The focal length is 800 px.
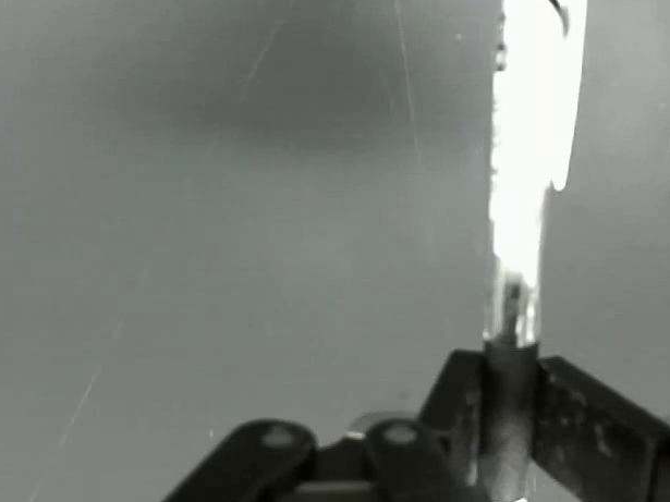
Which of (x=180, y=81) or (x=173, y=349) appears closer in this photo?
(x=180, y=81)

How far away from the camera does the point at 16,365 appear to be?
0.326 meters

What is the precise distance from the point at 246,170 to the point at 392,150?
0.169 ft

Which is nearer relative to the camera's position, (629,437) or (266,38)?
(629,437)

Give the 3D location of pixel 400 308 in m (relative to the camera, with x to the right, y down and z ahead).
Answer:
(0.026, 0.023, 0.312)

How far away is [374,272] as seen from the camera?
0.998 ft

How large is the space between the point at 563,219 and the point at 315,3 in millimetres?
117

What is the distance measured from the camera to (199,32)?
261 mm

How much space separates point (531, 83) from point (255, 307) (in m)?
0.191

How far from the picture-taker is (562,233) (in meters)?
0.295

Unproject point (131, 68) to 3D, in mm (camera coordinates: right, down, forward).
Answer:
(-66, -59, 267)

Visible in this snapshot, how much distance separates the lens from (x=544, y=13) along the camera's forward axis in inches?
5.41

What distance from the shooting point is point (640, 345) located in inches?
12.59

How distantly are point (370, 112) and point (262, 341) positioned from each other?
0.339ft

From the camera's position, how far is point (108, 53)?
0.265m

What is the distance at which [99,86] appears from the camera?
27.0cm

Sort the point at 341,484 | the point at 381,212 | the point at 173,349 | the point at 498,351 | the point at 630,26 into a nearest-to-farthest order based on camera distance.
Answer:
the point at 341,484, the point at 498,351, the point at 630,26, the point at 381,212, the point at 173,349
